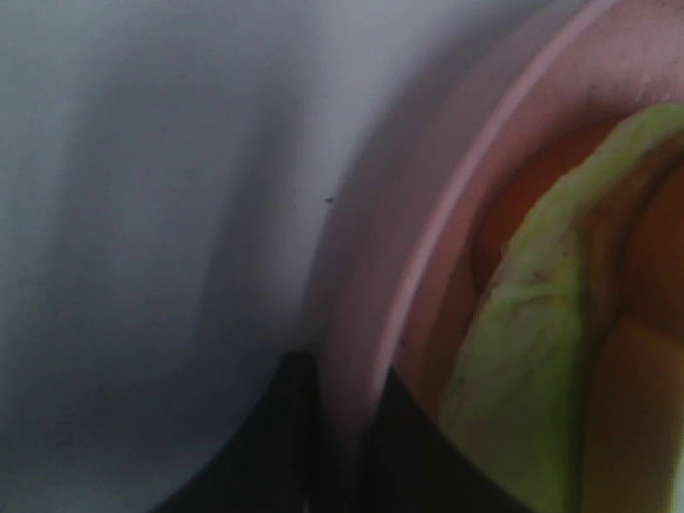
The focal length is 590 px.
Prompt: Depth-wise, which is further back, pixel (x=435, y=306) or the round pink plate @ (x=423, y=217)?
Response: pixel (x=435, y=306)

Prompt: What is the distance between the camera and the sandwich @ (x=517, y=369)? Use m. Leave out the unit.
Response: 0.123

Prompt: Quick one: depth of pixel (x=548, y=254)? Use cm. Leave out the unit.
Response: 12.0

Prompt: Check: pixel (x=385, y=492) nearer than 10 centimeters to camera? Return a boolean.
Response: true

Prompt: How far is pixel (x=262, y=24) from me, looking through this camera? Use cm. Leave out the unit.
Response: 11.2

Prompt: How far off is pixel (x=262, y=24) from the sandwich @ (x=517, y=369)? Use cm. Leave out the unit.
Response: 8.5

